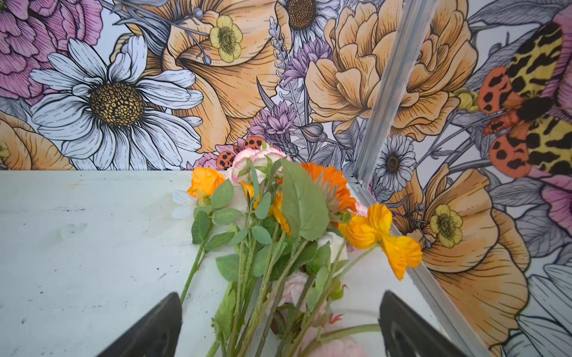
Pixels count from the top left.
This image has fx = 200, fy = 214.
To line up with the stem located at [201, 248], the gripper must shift left.
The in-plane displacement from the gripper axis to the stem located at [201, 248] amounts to 11.8cm to the left and 11.9cm down.
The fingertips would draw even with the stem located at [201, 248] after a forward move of 16.0cm.
